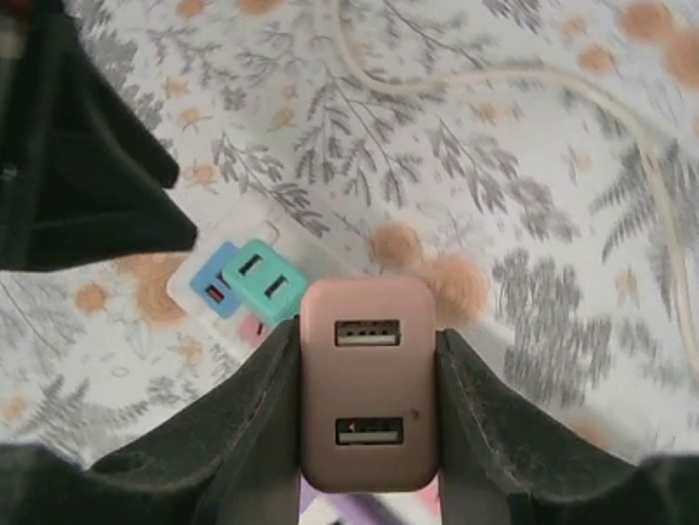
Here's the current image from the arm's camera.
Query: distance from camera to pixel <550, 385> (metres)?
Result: Approximately 0.344 m.
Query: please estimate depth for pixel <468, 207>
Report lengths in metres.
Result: Looks like 0.387 m.
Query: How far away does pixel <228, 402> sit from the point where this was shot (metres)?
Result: 0.099 m.
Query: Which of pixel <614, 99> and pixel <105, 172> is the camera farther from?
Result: Pixel <614, 99> is the farther one.
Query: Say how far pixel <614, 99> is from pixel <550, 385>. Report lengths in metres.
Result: approx 0.167 m
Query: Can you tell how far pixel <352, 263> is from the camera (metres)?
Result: 0.397 m or so.
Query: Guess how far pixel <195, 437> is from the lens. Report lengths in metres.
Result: Roughly 0.086 m from the viewpoint.
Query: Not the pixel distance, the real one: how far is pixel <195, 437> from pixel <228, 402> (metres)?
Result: 0.013 m
